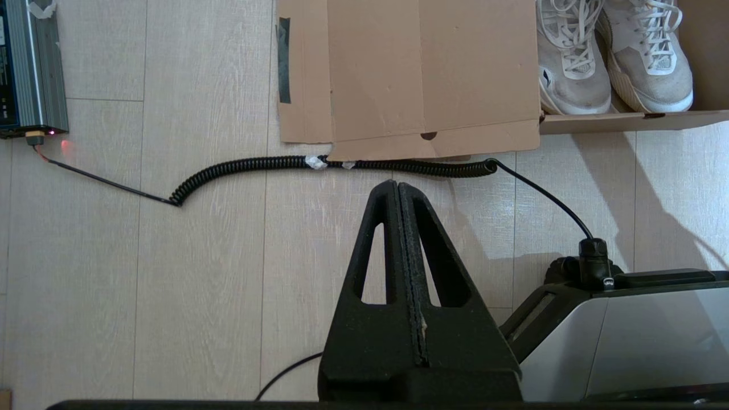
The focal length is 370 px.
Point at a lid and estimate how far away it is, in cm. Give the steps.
Position in the image: (421, 68)
Edges: (279, 81), (537, 75)
Apparent span = sqrt((537 - 279)^2 + (81 - 75)^2) = 258 px
Physical span ≈ 39.5 cm
Distance = focal length * physical span / apparent span = 370 * 39.5 / 258 = 56.6 cm
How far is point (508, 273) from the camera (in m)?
0.616
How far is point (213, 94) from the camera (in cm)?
61.3
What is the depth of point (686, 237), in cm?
62.0
